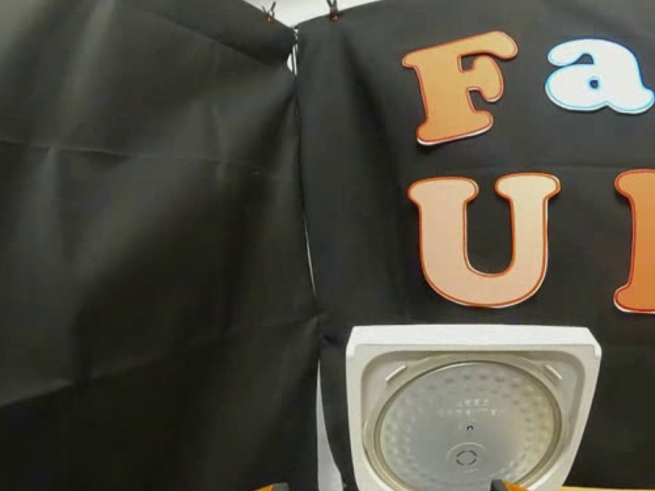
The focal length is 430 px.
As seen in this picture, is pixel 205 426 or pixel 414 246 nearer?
pixel 205 426

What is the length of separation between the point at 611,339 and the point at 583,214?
0.29 m

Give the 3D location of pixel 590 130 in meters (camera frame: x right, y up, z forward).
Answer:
(0.518, 0.297, 0.713)

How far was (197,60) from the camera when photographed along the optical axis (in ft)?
2.75

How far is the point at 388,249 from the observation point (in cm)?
97.4

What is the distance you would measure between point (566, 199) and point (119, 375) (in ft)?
2.92

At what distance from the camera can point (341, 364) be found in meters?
1.04

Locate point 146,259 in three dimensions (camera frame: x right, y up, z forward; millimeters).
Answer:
(-312, -17, 674)

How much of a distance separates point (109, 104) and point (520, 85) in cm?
82.4

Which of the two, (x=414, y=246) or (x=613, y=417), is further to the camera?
(x=414, y=246)

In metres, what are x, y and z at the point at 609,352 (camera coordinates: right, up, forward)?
(0.541, -0.216, 0.646)

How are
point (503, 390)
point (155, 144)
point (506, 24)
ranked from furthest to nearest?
1. point (506, 24)
2. point (155, 144)
3. point (503, 390)

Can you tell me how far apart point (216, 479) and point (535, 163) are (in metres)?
1.01

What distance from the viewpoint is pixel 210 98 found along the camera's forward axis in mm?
867

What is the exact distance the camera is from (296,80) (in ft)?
3.85

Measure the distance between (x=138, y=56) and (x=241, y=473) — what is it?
1.02m

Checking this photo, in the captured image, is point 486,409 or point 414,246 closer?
point 486,409

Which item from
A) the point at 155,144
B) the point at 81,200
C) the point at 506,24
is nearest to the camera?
the point at 81,200

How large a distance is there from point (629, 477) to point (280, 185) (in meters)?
1.12

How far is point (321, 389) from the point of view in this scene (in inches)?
41.72

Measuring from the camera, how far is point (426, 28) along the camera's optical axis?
3.134 ft

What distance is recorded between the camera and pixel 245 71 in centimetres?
98.3

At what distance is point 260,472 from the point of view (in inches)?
33.33
